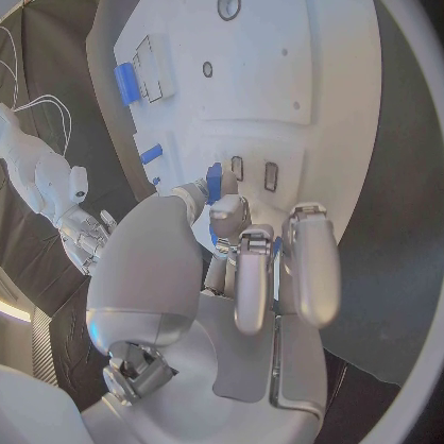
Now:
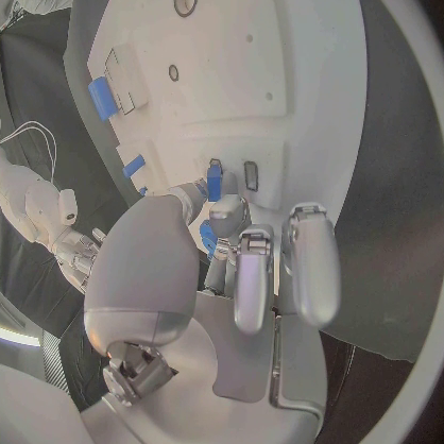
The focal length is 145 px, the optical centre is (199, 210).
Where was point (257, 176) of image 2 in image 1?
[276, 178]
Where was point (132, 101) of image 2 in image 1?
[160, 90]
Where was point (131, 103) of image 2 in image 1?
[158, 92]
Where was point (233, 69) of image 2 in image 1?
[266, 76]
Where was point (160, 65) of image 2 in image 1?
[195, 60]
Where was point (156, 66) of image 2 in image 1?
[190, 60]
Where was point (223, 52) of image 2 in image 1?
[259, 59]
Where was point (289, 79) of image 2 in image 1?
[314, 93]
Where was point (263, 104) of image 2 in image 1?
[290, 112]
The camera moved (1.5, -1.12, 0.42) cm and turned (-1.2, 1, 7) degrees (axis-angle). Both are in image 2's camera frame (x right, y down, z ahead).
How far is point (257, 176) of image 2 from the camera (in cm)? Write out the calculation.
Match in image 1: (276, 178)
Lens distortion: too large to triangulate
Estimated depth ≈ 11.3 cm
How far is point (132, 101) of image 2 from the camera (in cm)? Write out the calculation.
Match in image 1: (160, 90)
Lens distortion: too large to triangulate
Estimated depth ≈ 14.3 cm
